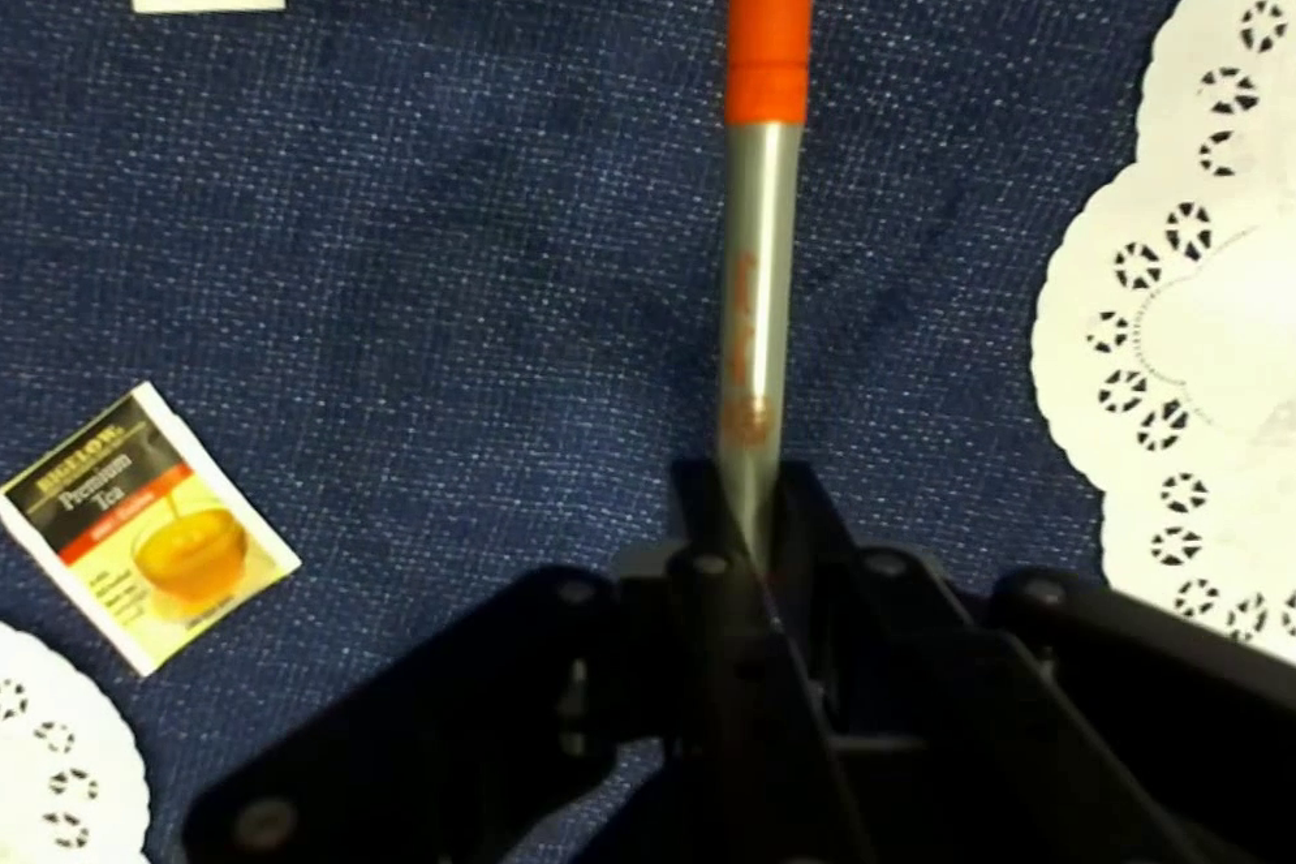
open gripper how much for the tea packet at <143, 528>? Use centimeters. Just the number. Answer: 6.2
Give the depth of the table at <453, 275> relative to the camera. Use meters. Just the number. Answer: 0.239
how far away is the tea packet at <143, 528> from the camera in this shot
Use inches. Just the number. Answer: 10.0
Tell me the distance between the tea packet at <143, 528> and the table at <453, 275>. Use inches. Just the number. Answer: 4.2
